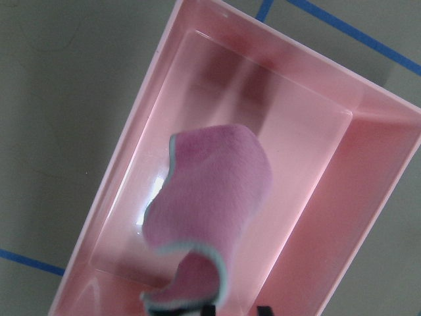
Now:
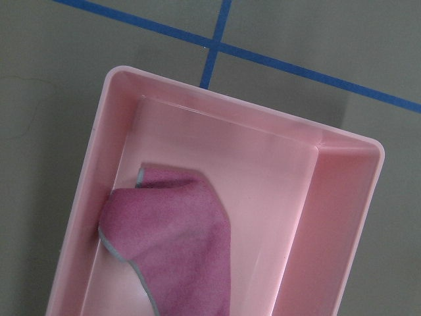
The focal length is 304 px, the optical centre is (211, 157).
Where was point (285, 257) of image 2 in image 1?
[299, 212]
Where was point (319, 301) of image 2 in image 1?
[332, 253]
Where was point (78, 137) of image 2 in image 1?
[119, 62]
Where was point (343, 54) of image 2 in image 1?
[397, 22]
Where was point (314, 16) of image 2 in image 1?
out of view
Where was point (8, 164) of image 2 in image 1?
[44, 78]
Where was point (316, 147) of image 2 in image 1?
[351, 111]
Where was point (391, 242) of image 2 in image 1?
[397, 214]
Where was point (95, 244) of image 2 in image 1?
[123, 172]
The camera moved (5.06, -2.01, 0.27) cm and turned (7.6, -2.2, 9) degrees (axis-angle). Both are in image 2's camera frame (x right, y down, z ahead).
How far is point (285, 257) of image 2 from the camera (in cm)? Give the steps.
In image 1: (299, 212)
Lens distortion: small
With the camera's turn undone = (299, 212) rotated by (-7.6, 2.2, -9) degrees = (326, 239)
Shift in x = 326 − 285 = 41 px
Pixels from centre = 326 − 211 = 115 px
Depth = (focal length × move right − pixels from centre × move ahead) / shift = (304 × 5.06 − 115 × 0.27) / 41 = (1538.24 − 31.05) / 41 = 1507.19 / 41 = 36.8 cm
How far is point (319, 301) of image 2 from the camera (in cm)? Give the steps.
In image 1: (332, 253)
Lens distortion: small
With the camera's turn undone = (332, 253) rotated by (-7.6, 2.2, -9) degrees = (370, 279)
Shift in x = 370 − 319 = 51 px
Pixels from centre = 370 − 211 = 159 px
Depth = (focal length × move right − pixels from centre × move ahead) / shift = (304 × 5.06 − 159 × 0.27) / 51 = (1538.24 − 42.93) / 51 = 1495.31 / 51 = 29.3 cm
